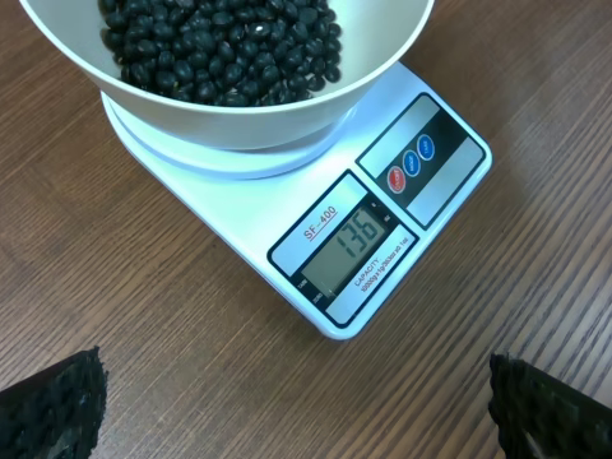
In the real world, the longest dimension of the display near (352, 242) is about 5.0 cm.
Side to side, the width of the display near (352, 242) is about 2.0 cm.
